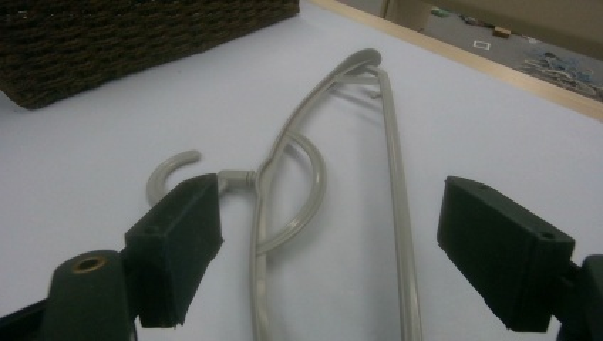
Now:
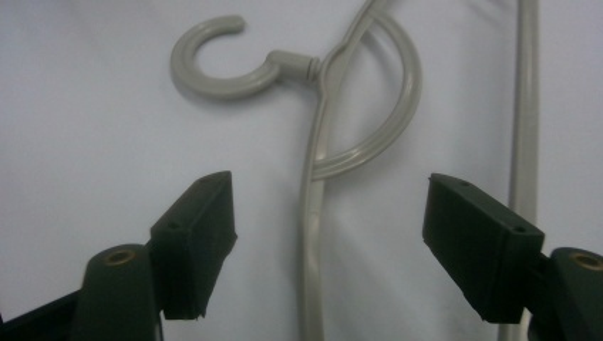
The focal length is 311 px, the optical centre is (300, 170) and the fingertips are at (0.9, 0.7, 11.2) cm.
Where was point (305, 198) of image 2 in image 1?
[252, 269]
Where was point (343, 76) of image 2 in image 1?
[272, 179]
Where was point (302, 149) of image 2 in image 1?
[249, 236]
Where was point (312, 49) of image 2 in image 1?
[248, 165]
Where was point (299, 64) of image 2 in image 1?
[240, 176]
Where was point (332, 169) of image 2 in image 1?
[273, 243]
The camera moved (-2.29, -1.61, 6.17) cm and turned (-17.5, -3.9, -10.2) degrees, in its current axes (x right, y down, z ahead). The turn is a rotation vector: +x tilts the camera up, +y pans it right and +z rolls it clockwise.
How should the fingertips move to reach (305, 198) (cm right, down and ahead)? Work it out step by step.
Match in image 1: (252, 269)
Lens distortion: small
Corrected for the turn = (252, 269) rotated by (17.5, 3.9, 10.2) degrees = (267, 163)
Shift in x = 267 - 305 = -38 px
Pixels from centre = 267 - 300 = -33 px
Depth = (focal length * move right - pixels from centre * move ahead) / shift = (311 * (-2.29) - (-33) * 6.17) / (-38) = (-712.19 - (-203.61)) / (-38) = -508.58 / (-38) = 13.4 cm
Right of the camera = (x - centre x) * depth / focal length = (305 - 300) * 13.4 / 311 = 0.2 cm
Down from the camera = (y - centre y) * depth / focal length = (198 - 170) * 13.4 / 311 = 1.2 cm
Offset = (right, down, depth) - fingertips = (0.2, 1.2, 13.4) - (0.9, 0.7, 11.2) = (-0.7, 0.5, 2.2) cm
If I closed now, would that point be between the fingertips? no
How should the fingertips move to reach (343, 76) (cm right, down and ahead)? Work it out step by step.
Match in image 1: (272, 179)
Lens distortion: small
Corrected for the turn = (272, 179) rotated by (17.5, 3.9, 10.2) degrees = (300, 79)
Shift in x = 300 - 343 = -43 px
Pixels from centre = 300 - 300 = 0 px
Depth = (focal length * move right - pixels from centre * move ahead) / shift = (311 * (-2.29) - 0 * 6.17) / (-43) = (-712.19 - 0) / (-43) = -712.19 / (-43) = 16.6 cm
Right of the camera = (x - centre x) * depth / focal length = (343 - 300) * 16.6 / 311 = 2.3 cm
Down from the camera = (y - centre y) * depth / focal length = (76 - 170) * 16.6 / 311 = -5.0 cm
Offset = (right, down, depth) - fingertips = (2.3, -5.0, 16.6) - (0.9, 0.7, 11.2) = (1.4, -5.7, 5.4) cm
If I closed now, would that point be between the fingertips? no
